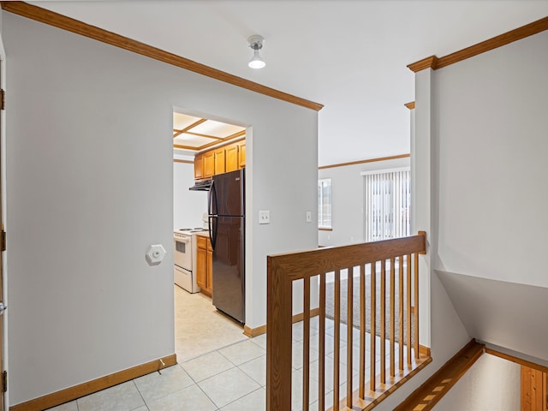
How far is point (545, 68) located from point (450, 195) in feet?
3.23

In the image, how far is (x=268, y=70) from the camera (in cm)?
252

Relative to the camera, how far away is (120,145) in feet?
6.71

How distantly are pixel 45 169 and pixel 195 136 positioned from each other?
238 centimetres

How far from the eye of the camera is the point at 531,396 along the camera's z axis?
3516 mm

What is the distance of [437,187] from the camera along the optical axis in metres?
2.43

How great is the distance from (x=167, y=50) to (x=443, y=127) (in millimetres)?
2237

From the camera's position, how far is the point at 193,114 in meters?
2.48

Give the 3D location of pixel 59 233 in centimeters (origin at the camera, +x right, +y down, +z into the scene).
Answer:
(-132, 17, 182)

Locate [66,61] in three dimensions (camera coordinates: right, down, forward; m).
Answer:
(-1.31, -0.91, 1.86)

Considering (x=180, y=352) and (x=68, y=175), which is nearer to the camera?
(x=68, y=175)

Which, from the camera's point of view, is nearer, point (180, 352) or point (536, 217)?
point (536, 217)

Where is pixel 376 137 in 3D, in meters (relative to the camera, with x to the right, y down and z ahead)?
(1.72, -1.15, 4.96)

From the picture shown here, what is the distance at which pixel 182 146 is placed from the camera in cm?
454

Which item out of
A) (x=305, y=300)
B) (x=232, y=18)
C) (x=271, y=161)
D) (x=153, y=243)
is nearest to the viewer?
(x=305, y=300)

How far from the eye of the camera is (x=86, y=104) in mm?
1919

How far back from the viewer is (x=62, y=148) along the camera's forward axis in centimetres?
183

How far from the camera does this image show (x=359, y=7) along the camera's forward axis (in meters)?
1.70

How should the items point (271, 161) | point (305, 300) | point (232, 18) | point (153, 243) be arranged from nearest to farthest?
point (305, 300)
point (232, 18)
point (153, 243)
point (271, 161)

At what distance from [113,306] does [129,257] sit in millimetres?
343

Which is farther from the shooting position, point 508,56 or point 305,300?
point 508,56

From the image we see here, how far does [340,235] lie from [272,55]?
21.0ft

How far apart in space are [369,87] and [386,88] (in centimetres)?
18
